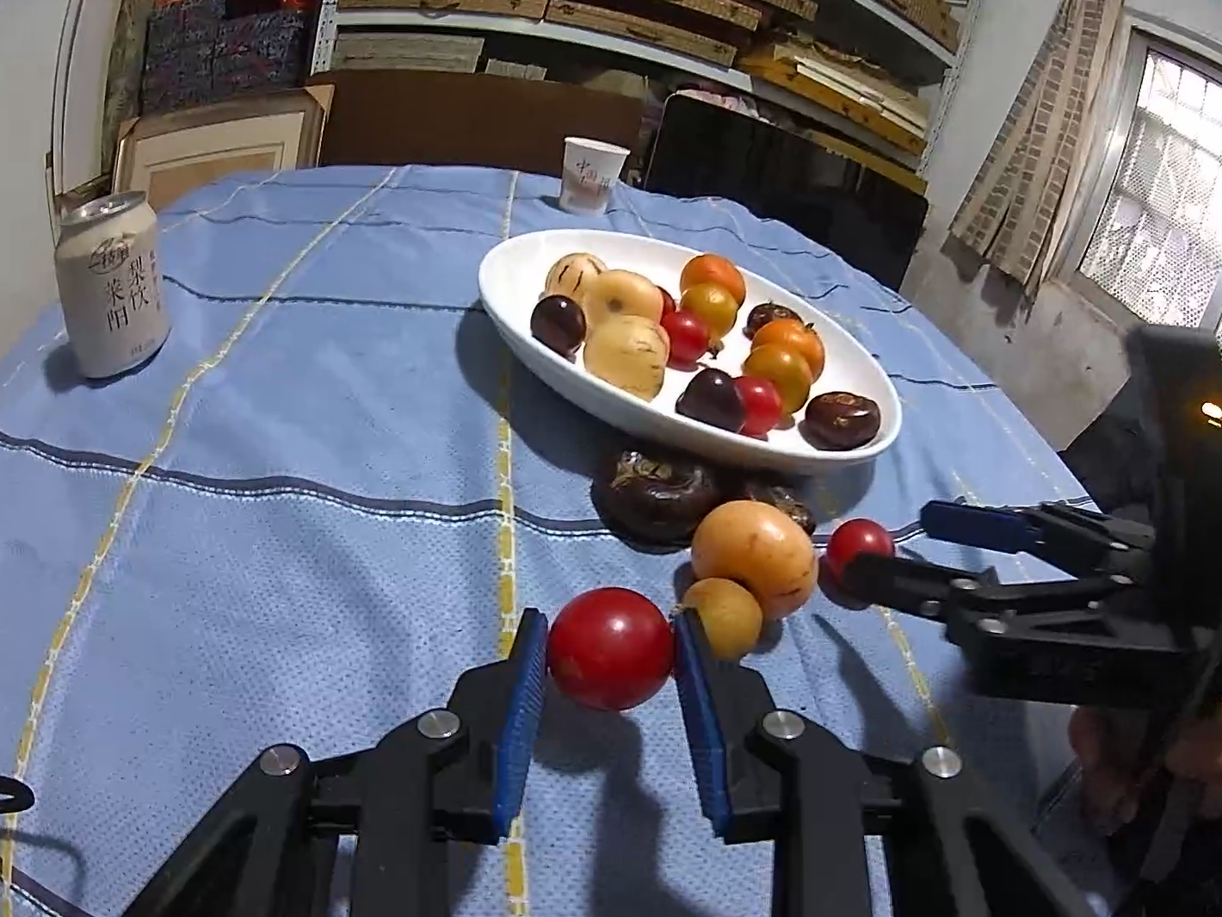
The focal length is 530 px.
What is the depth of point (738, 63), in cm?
113.2
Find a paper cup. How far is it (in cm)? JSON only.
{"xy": [589, 163], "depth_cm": 48.7}
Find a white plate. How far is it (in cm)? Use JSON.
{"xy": [513, 271], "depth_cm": 29.1}
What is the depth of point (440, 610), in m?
0.155
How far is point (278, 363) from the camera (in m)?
0.221
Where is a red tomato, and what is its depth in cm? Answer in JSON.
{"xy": [608, 641], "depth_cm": 11.1}
